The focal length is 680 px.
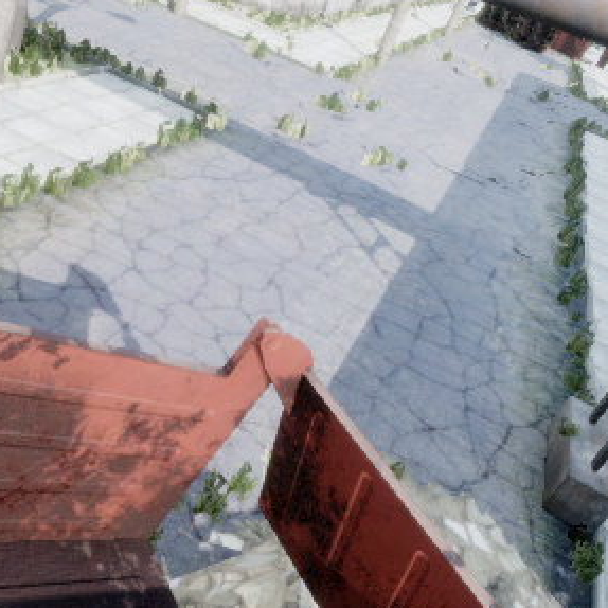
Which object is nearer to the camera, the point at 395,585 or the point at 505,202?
the point at 395,585

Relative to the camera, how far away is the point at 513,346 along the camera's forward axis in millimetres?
11639

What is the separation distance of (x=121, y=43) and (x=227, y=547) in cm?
1607

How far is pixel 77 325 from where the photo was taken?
807 cm

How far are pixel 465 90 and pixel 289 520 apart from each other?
1078 inches

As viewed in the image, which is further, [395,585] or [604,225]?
[604,225]

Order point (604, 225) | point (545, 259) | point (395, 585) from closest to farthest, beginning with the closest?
point (395, 585)
point (545, 259)
point (604, 225)

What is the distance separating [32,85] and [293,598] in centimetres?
1213

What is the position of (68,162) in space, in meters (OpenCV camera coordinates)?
(-4.17, -2.53, 11.41)

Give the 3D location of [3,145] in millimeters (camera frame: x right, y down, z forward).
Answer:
(-5243, -2777, 11064)

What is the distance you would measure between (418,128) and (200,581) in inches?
704

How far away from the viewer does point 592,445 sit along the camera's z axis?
8.91 meters

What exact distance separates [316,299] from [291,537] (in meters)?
6.11

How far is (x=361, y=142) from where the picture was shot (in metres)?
18.0

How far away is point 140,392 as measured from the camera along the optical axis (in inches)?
140

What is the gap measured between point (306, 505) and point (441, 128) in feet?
64.3

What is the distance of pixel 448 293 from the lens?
12398 millimetres

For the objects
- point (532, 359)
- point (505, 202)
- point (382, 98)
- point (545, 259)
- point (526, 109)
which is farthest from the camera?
point (526, 109)

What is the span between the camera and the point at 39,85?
1376 cm

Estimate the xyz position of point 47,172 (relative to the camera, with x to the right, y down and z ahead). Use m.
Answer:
(-4.33, -2.23, 10.84)

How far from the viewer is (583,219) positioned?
19.0 metres

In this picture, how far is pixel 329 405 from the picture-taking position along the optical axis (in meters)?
4.00

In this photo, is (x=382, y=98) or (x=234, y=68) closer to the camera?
(x=234, y=68)
